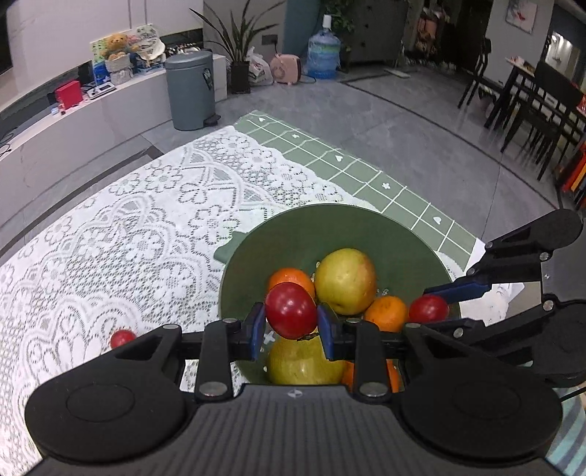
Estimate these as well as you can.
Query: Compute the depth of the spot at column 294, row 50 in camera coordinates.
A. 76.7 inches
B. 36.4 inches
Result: A. 76.7 inches
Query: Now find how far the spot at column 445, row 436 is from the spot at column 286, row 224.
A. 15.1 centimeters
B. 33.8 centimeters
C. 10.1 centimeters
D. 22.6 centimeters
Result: D. 22.6 centimeters
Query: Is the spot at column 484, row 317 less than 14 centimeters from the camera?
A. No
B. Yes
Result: A. No
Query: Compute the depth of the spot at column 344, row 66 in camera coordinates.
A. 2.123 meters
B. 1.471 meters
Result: A. 2.123 meters
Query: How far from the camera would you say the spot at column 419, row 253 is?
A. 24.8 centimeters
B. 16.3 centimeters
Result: A. 24.8 centimeters
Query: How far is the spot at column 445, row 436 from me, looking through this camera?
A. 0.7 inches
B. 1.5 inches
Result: B. 1.5 inches
